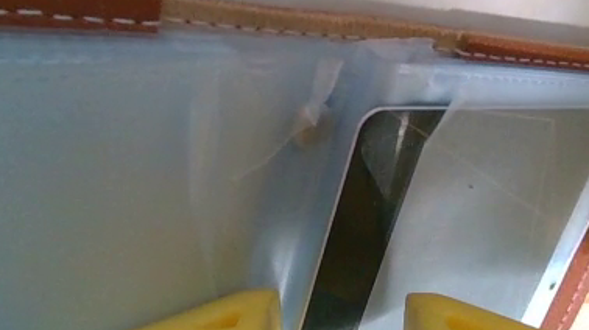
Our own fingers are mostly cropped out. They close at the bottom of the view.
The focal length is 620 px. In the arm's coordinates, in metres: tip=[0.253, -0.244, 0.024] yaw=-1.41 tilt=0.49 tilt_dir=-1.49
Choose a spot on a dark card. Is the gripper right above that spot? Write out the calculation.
Dark card: at (352, 218)
Going straight down, the gripper lands at: (334, 306)
Error right in the picture ≈ 0.004 m
Error up in the picture ≈ 0.017 m
Picture right, in the arm's axes = (cos(yaw), sin(yaw)) = (cos(-1.41), sin(-1.41)) = (0.160, -0.987)
Picture up, in the arm's axes = (-sin(yaw), cos(yaw)) = (0.987, 0.160)
Move = error right · picture right + error up · picture up = 0.004 · (0.160, -0.987) + 0.017 · (0.987, 0.160) = (0.017, -0.001) m
Target = tip + move = (0.253, -0.244) + (0.017, -0.001) = (0.270, -0.245) m
Distance to move = √(0.017² + (-0.001)²) = 0.017 m
Lined up (within 0.02 m)? 0.017 < 0.02, so yes
